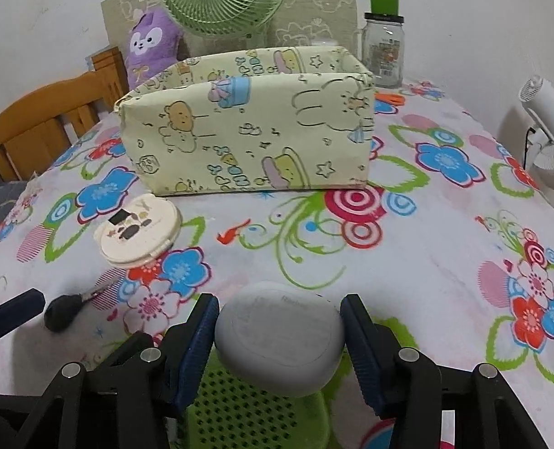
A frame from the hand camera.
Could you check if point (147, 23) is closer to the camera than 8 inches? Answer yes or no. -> no
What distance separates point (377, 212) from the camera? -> about 8.0 inches
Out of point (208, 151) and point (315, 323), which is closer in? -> point (315, 323)
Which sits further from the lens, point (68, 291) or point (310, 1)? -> point (310, 1)
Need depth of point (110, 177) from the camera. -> about 11.5 inches
